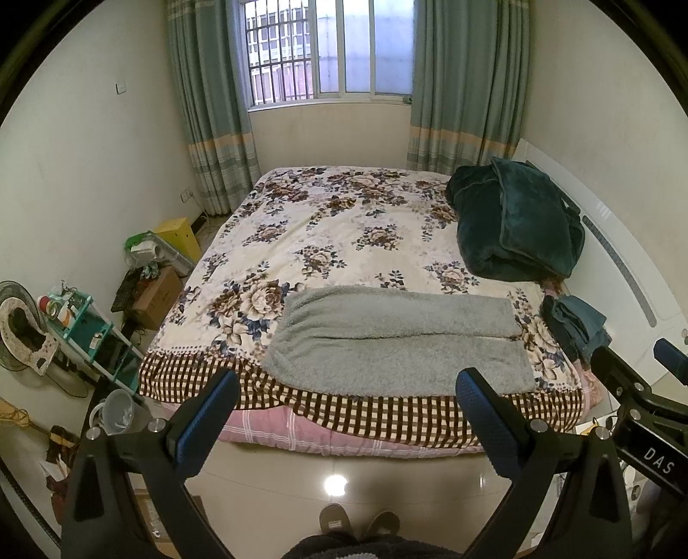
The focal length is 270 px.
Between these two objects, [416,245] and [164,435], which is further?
[416,245]

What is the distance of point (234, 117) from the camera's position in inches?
63.28

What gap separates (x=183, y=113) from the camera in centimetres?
149.9

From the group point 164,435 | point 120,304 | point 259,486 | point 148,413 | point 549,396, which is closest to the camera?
point 164,435

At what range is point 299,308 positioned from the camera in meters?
0.927

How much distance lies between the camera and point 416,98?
1.454 m

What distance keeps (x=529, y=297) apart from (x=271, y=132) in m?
2.111

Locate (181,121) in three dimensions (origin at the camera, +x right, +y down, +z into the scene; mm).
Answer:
(-1436, -1466, 1589)

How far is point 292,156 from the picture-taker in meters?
1.958

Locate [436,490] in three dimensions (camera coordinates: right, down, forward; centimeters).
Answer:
(37.9, 84.7, 82.8)

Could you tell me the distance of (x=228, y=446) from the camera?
3.174ft

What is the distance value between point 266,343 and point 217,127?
1.892 meters

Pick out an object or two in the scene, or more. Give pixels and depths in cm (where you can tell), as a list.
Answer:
- dark green folded blanket (516,224): 87.9 cm
- bed (327,224): 129.1 cm
- white headboard (624,267)

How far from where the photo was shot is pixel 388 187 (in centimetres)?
155.1

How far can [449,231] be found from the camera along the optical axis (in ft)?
4.104

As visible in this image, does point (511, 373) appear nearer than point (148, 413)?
Yes

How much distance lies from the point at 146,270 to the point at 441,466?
2.019 metres

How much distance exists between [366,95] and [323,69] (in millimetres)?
429
